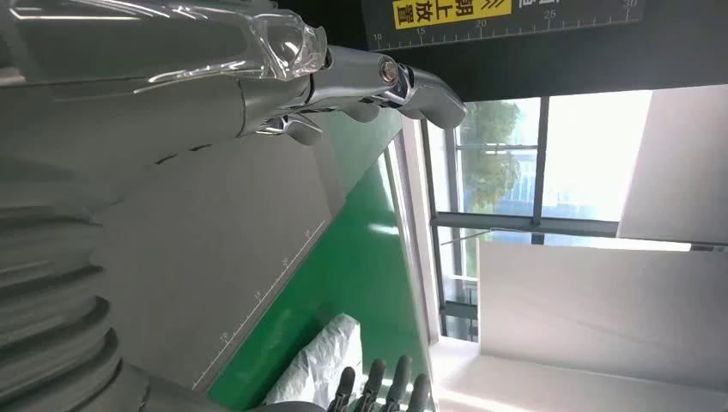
The camera sees the point at (369, 45) at a depth of 31.7 cm.
